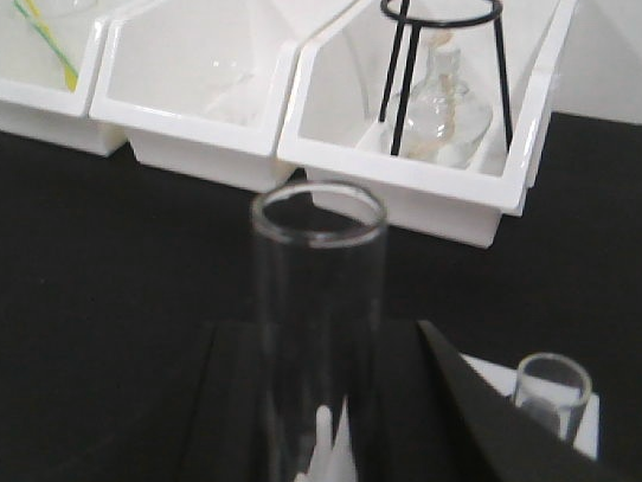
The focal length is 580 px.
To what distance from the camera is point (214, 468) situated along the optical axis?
73 mm

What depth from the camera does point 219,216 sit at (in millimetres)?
427

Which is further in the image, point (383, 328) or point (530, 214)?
point (530, 214)

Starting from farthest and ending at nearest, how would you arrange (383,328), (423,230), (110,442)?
(423,230)
(110,442)
(383,328)

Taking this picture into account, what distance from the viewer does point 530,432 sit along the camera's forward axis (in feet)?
0.25

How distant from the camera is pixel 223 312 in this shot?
356 millimetres

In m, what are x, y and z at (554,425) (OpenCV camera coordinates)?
(0.075, 0.059, 0.195)

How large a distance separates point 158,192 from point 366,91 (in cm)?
18.8

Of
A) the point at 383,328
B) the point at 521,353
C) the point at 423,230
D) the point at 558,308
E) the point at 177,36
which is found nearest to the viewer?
the point at 383,328

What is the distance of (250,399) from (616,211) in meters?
0.40

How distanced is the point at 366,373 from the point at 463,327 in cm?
25.8

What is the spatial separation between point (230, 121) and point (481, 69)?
0.726ft

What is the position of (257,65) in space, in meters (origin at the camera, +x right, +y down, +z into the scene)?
(-0.066, -0.183, 0.601)

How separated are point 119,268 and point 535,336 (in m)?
0.26

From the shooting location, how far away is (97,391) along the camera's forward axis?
1.035ft

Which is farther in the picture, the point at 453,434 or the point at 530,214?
the point at 530,214

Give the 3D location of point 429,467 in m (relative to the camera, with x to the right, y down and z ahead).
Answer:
(0.014, 0.029, 0.078)

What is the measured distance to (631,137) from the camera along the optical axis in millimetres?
492

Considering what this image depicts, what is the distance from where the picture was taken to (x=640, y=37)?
46.9cm

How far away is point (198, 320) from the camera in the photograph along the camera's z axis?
0.35 m

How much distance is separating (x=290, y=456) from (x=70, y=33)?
0.53 meters

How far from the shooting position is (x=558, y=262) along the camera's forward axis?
1.247ft

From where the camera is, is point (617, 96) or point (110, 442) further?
point (617, 96)
